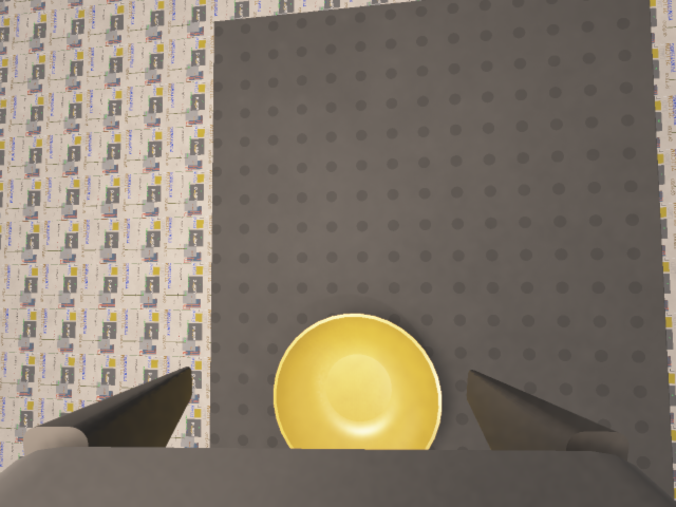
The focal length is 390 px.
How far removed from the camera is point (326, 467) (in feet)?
0.24

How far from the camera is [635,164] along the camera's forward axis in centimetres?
41.6

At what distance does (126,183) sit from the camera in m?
1.36

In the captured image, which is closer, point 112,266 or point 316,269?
point 316,269

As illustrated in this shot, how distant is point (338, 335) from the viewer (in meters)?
0.43

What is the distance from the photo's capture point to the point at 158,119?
1355mm

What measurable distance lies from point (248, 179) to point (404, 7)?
0.28 m

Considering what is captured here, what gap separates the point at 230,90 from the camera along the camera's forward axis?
485 millimetres

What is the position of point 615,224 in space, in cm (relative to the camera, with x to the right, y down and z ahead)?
(29.7, -3.1, 41.6)

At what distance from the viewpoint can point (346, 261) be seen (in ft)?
1.49

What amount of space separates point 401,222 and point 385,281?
71 millimetres

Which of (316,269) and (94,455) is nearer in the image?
(94,455)

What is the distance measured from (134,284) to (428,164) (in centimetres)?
121.8

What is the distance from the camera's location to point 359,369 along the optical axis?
1.450ft

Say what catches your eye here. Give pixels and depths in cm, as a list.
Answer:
- bowl (357,388): 44.1 cm

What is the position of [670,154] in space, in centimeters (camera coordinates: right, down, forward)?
(96.1, -28.6, 112.2)

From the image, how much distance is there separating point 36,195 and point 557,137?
1.66 meters

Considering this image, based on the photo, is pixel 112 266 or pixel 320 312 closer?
pixel 320 312
